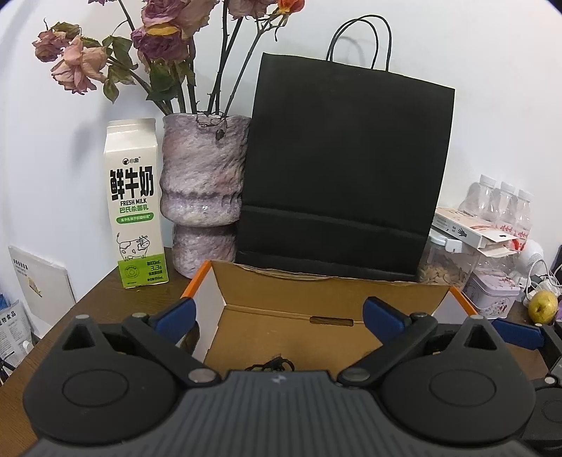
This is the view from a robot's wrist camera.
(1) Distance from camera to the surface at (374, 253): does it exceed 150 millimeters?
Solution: Yes.
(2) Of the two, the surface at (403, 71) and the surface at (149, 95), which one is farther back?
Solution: The surface at (403, 71) lies farther out.
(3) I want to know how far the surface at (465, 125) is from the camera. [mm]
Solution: That's 351 millimeters.
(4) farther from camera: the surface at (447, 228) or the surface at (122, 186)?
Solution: The surface at (447, 228), I'd say.
